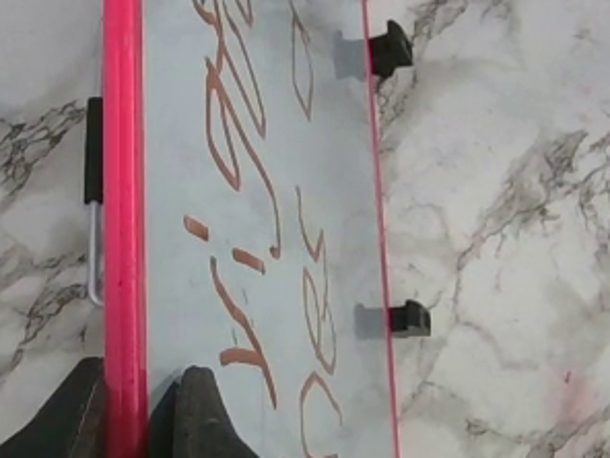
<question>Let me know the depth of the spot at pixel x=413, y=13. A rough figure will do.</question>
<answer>50 cm</answer>
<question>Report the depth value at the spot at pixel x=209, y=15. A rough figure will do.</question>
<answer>19 cm</answer>
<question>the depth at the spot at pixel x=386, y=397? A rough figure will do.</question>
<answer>40 cm</answer>
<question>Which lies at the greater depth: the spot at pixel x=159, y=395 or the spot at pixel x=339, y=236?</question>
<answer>the spot at pixel x=339, y=236</answer>
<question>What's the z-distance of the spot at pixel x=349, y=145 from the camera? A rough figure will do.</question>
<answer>37 cm</answer>
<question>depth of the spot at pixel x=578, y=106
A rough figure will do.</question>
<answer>54 cm</answer>
